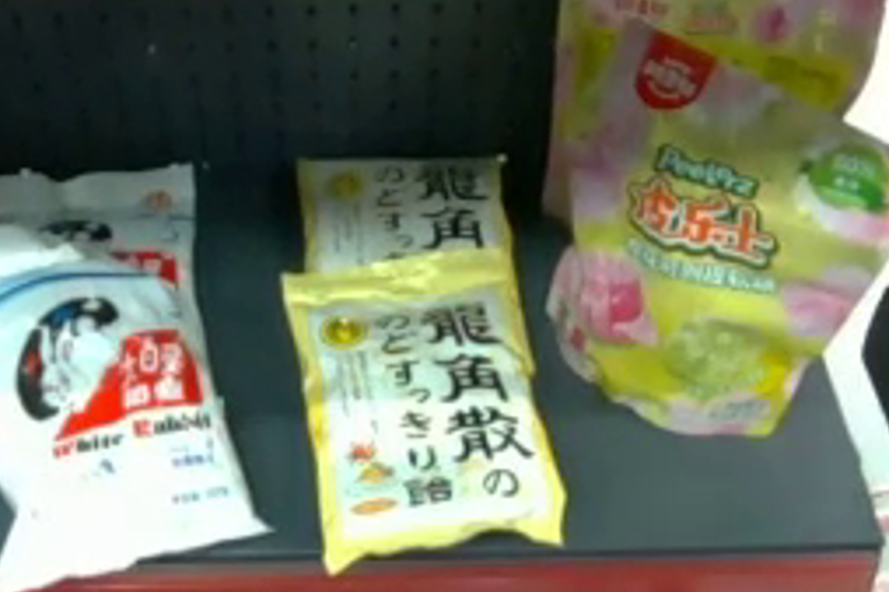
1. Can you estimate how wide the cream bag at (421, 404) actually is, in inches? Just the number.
5
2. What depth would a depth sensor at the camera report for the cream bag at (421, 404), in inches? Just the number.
24
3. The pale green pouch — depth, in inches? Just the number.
21
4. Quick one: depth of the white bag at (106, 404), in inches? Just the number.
23
